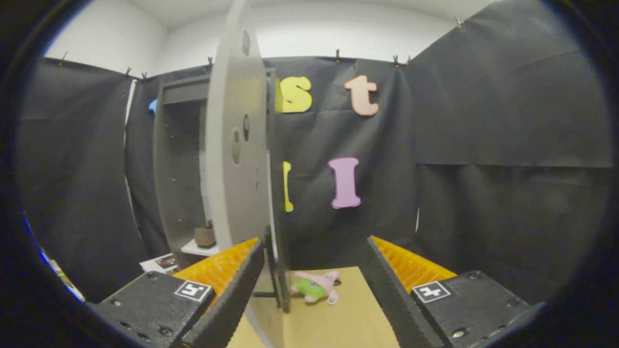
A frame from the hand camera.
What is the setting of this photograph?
An indoor area enclosed by black sheets
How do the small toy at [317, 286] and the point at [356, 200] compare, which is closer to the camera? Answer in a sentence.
Between the small toy at [317, 286] and the point at [356, 200], the lens is nearest to the small toy at [317, 286].
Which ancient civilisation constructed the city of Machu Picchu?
Machu Picchu was constructed by the Inca civilisation.
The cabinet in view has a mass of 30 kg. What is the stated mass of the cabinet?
The stated mass of the cabinet is 30 kg.
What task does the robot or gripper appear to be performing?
Opening or closing a cabinet door
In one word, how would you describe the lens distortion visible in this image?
Fisheye
